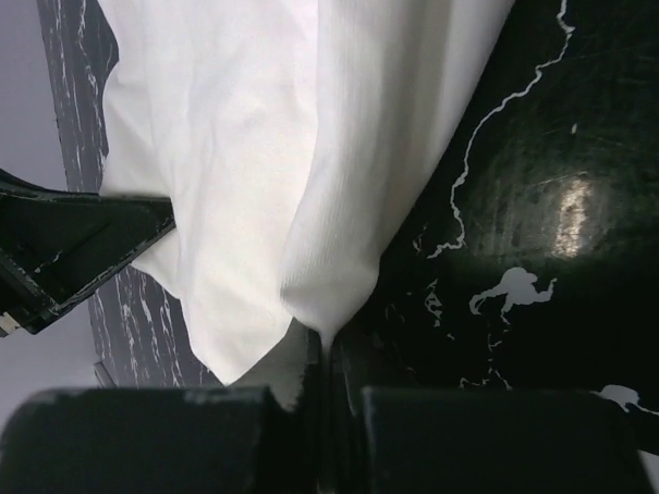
What's the camera depth reading for the point at column 403, row 278? Answer: Roughly 5.1 in
How far does the point at column 312, row 373 sit from the point at column 434, row 173? Answer: Roughly 2.5 in
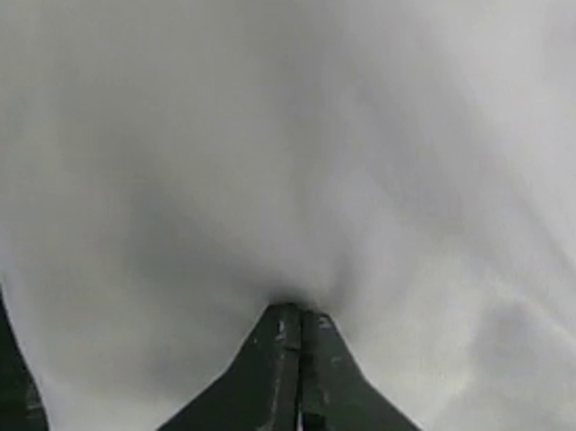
What's the camera depth reading for the point at column 13, row 194? Answer: Roughly 5.3 in
How far does the point at column 171, row 364 sit from the point at column 192, row 379? Answer: Roughly 0.2 in
